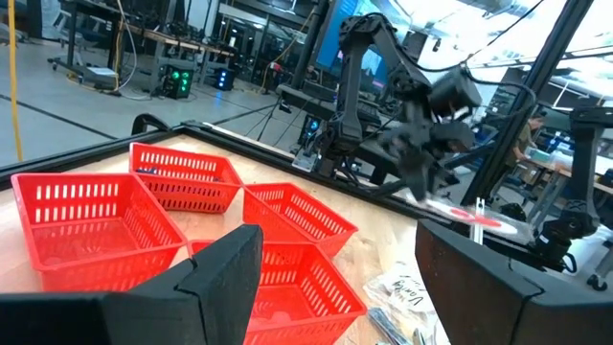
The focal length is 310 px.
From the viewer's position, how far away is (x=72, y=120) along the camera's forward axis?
239.0 cm

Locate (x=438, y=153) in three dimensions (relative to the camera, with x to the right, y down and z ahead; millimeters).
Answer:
(211, -37, 506)

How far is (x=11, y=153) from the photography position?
6.150ft

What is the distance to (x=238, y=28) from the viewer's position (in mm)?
4429

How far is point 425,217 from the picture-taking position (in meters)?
0.787

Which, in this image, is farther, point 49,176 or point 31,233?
point 49,176

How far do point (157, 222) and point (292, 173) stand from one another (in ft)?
1.490

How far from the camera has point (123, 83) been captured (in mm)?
3686

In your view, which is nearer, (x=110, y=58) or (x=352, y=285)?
(x=352, y=285)

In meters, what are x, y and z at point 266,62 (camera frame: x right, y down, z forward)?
(-0.623, -1.673, 4.555)

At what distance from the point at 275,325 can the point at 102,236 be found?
9.56 inches

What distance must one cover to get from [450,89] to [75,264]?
0.527 meters

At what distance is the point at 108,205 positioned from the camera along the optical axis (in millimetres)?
375

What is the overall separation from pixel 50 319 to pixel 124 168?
1.819 feet

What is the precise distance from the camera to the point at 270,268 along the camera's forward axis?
14.03 inches

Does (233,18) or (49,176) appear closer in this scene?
(49,176)

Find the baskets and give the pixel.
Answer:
[193,197]

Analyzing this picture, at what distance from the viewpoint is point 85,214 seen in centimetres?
36.1
